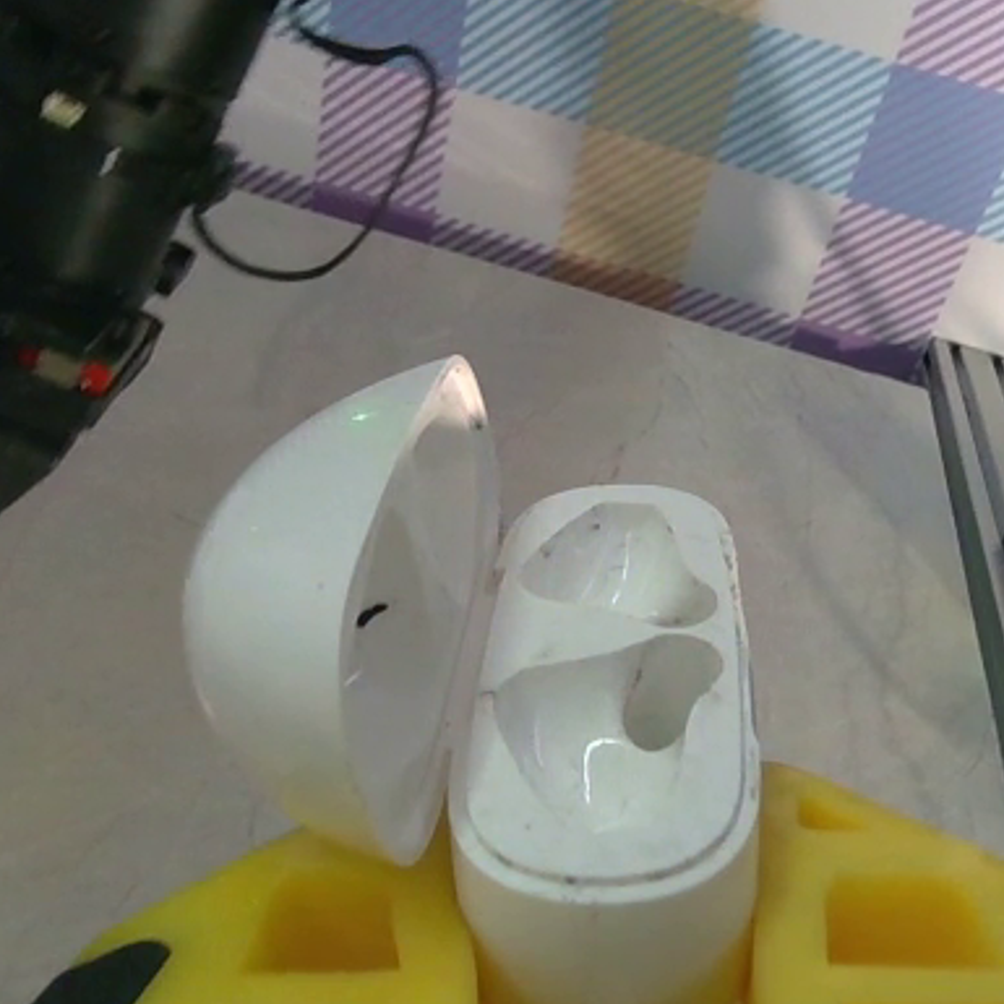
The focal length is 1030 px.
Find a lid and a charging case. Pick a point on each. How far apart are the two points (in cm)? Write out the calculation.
Lid: pixel (337, 619), depth ≈ 5.8 cm
Charging case: pixel (400, 663), depth ≈ 7.1 cm
Gap across the image ≈ 0.5 cm
Depth gap = 7.1 - 5.8 = 1.3 cm
Total distance = √(gap across the image² + depth gap²) = √(0.5² + 1.3²) = 1.4 cm
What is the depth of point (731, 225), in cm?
68.2
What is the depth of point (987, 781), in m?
0.38
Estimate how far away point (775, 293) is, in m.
0.70
